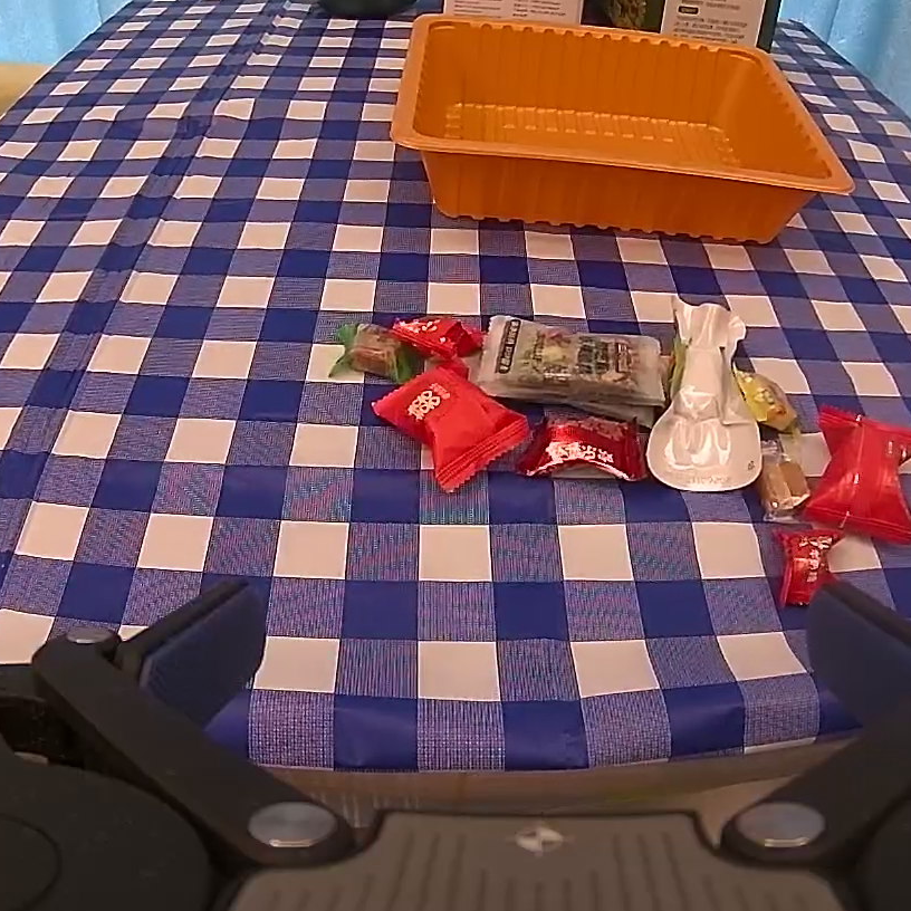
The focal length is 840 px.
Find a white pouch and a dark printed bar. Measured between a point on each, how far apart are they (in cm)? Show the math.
White pouch: pixel (703, 410), depth ≈ 37.1 cm
Dark printed bar: pixel (574, 362), depth ≈ 38.5 cm
Difference across the image ≈ 6.2 cm
Depth difference = 38.5 − 37.1 = 1.4 cm
Distance = √(difference across the image² + depth difference²) = √(6.2² + 1.4²) = 6.4 cm
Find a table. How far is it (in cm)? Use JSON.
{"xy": [112, 301], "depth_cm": 41.0}
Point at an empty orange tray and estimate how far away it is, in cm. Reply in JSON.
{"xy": [616, 63], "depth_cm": 60.2}
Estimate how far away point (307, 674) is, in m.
0.27
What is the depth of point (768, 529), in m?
0.35
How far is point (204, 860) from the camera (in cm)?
5.3
